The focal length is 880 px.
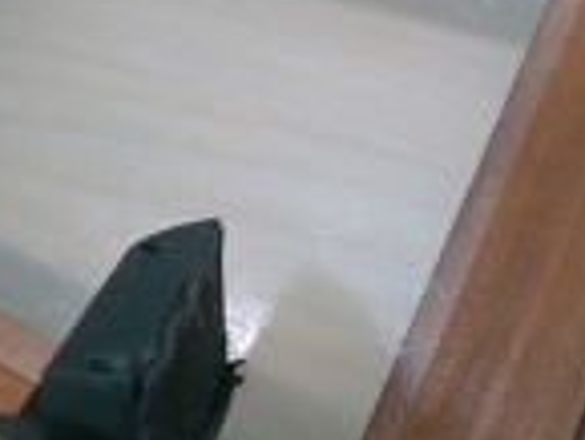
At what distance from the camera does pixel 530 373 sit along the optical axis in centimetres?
8.5

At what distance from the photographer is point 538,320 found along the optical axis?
86mm

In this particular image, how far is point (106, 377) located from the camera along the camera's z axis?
0.07 meters

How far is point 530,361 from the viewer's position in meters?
0.09

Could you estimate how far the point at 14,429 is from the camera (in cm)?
6.9
